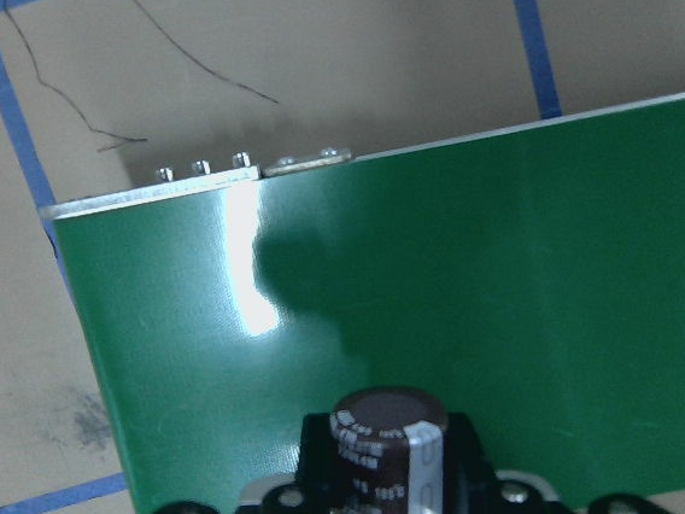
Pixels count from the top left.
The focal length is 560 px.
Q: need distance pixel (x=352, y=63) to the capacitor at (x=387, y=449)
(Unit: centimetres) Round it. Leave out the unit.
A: 19
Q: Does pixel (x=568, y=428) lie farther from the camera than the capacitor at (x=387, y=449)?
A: yes
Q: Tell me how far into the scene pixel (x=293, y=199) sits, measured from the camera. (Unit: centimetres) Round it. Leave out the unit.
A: 20
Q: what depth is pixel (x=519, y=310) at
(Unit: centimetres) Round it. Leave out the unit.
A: 21
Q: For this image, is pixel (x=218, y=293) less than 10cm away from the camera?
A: no
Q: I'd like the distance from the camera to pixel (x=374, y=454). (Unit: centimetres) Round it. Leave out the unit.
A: 14
